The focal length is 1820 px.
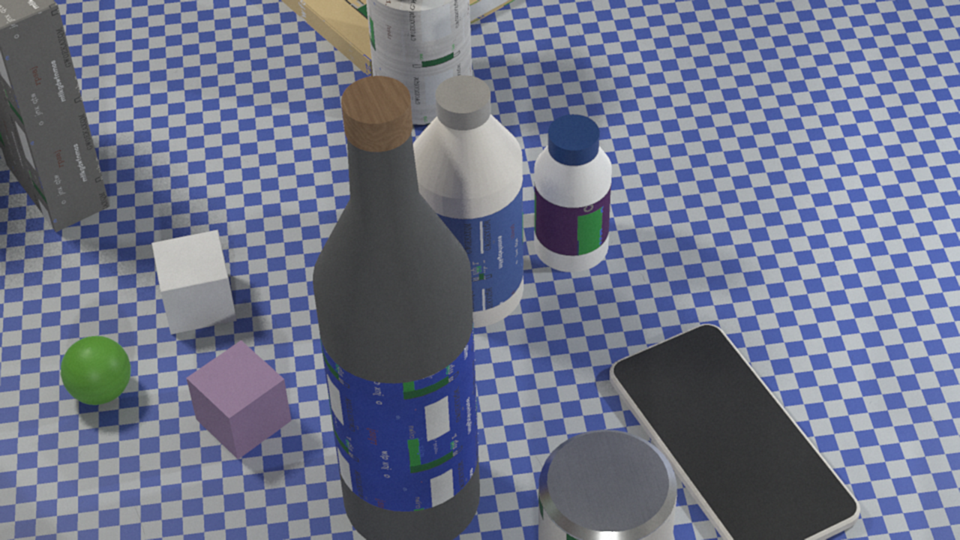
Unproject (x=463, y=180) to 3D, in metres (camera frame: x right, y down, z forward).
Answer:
(-0.009, -0.049, 1.000)

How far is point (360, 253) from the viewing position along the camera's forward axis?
0.831 meters

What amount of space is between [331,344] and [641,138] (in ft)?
1.259

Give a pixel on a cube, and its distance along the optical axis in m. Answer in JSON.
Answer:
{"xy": [239, 399], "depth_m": 1.008}

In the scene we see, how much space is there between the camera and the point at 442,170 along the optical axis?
1.001m

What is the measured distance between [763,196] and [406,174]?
1.341 ft

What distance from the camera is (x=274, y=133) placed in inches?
47.30

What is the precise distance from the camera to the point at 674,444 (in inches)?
40.09

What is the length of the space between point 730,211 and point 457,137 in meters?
0.231

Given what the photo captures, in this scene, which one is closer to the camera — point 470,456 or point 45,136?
point 470,456

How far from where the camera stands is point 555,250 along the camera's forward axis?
3.623 feet

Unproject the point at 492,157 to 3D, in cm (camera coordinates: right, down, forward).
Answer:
(0.7, -6.2, 100.1)

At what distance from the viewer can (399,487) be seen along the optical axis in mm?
938

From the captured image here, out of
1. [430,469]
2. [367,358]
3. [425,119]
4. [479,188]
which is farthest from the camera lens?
[425,119]

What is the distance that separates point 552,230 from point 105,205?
0.950ft

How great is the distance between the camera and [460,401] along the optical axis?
90.9 centimetres

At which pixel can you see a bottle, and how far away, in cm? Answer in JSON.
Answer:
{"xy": [572, 196], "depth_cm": 106.4}

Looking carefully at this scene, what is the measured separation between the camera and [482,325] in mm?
1087

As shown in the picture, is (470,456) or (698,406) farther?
(698,406)
